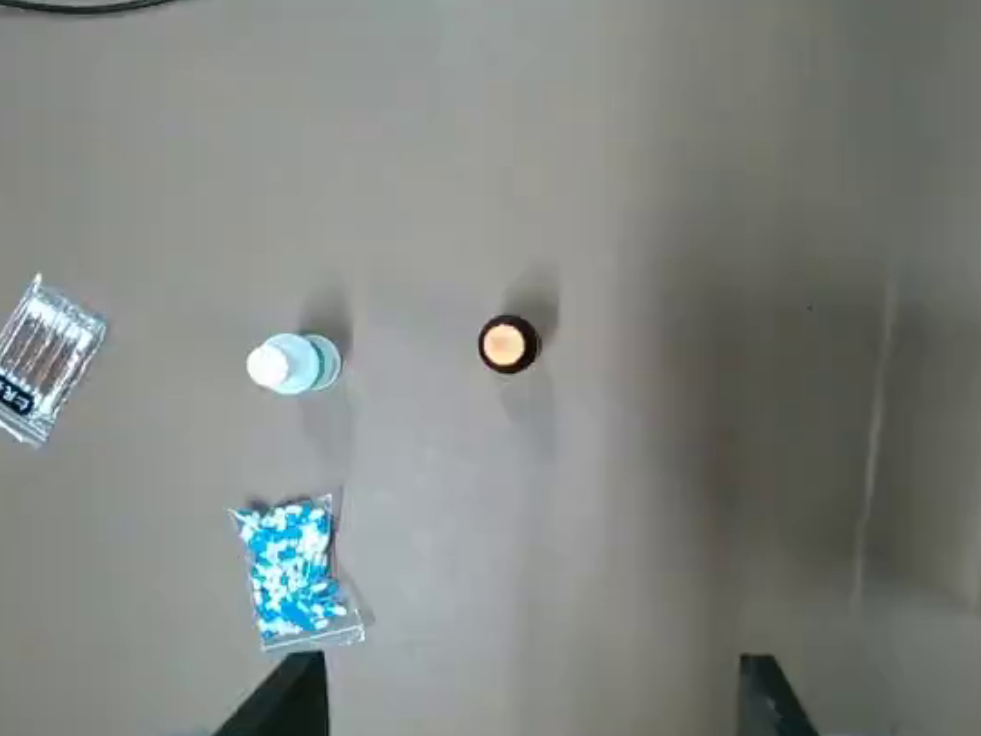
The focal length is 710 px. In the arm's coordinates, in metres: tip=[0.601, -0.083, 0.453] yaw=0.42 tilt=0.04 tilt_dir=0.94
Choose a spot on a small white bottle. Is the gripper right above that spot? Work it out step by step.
Small white bottle: at (291, 363)
Where the gripper would land: (555, 440)
Error right in the picture ≈ -0.190 m
Error up in the picture ≈ 0.066 m
Picture right, in the arm's axes = (cos(yaw), sin(yaw)) = (cos(0.42), sin(0.42)) = (0.913, 0.408)
Picture up, in the arm's axes = (-sin(yaw), cos(yaw)) = (-0.408, 0.913)
Move = error right × picture right + error up × picture up = -0.190 × (0.913, 0.408) + 0.066 × (-0.408, 0.913) = (-0.200, -0.017) m
Target = tip + move = (0.601, -0.083) + (-0.200, -0.017) = (0.401, -0.100) m
Length of the move = √((-0.200)² + (-0.017)²) = 0.201 m
Lined up (within 0.02 m)? 0.201 ≥ 0.02, so no
